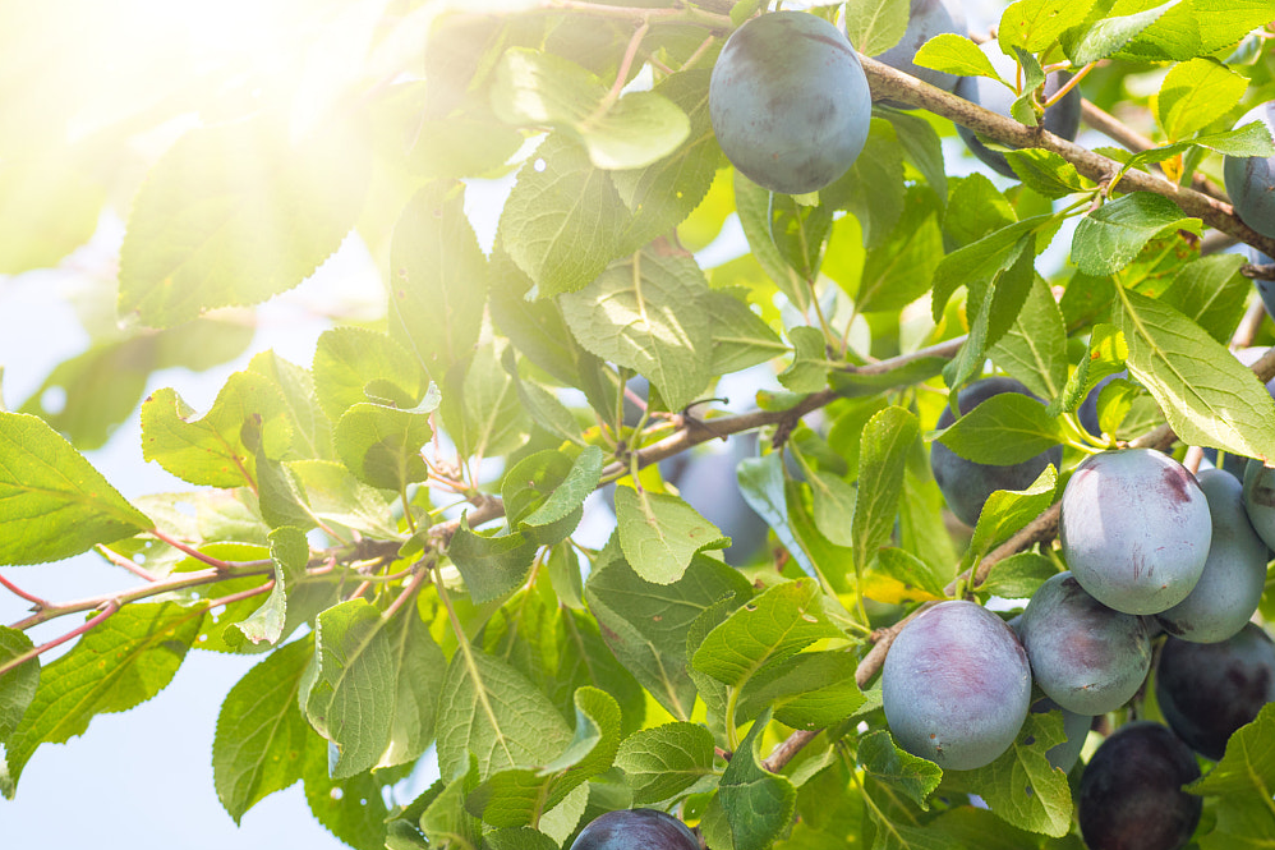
Prompt: Is the breadth of the dark shadowed plum @ (788, 101) smaller than 7.2 cm?
Response: yes

Prompt: Estimate the camera's range to the green leaf @ (12, 481).
Response: roughly 44.6 cm

